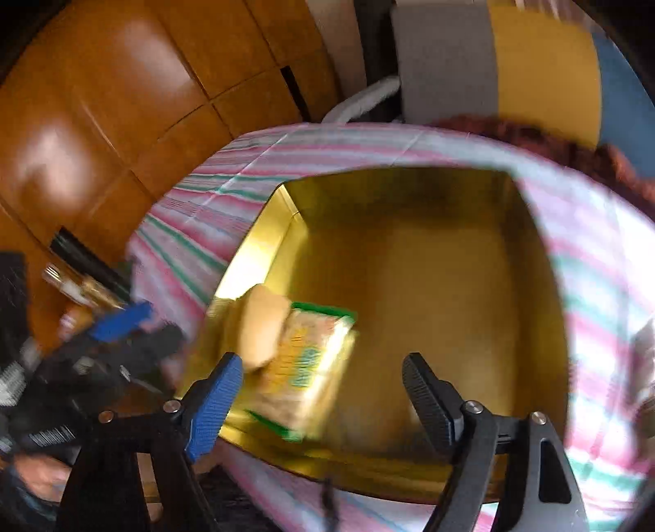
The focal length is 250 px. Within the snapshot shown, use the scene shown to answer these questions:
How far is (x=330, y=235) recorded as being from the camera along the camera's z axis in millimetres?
281

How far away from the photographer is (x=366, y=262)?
0.804 feet

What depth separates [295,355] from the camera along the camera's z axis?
0.601 feet

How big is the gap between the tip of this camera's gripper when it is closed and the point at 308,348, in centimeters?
5.6

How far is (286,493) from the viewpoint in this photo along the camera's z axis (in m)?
0.145

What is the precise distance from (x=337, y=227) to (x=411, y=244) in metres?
0.090

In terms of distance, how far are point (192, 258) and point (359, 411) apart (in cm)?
33.4

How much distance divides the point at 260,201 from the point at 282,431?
33.7 cm

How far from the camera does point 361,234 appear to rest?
26.6 centimetres

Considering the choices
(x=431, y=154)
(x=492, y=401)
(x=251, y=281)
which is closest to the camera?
(x=492, y=401)

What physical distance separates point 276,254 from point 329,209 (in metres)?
0.087

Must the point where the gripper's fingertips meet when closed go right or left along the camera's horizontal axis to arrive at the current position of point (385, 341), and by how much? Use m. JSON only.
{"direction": "right", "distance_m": 0.050}

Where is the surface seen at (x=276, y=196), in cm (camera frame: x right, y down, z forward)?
(-5.3, -10.6, 28.4)

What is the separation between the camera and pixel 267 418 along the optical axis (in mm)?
167

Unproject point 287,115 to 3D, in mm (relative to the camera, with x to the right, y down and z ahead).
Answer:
(-156, -771, 942)

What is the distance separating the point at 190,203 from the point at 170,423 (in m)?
0.555

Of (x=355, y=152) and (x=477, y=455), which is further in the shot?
(x=355, y=152)

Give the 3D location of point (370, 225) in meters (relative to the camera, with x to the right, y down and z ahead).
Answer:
(0.054, -0.066, 0.269)

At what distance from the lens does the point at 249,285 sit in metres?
0.254

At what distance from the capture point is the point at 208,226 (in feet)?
1.313

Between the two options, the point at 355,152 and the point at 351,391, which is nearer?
the point at 351,391

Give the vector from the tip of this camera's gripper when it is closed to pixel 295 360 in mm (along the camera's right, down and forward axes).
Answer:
(-20, 19, 52)

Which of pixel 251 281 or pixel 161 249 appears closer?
pixel 251 281

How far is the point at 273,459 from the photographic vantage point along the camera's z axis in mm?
126

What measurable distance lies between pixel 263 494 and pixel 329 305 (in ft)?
0.596

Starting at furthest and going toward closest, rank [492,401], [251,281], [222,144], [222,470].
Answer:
[222,144] > [251,281] > [222,470] > [492,401]

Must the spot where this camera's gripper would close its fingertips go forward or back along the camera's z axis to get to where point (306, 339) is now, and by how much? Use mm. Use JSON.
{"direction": "forward", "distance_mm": 60}
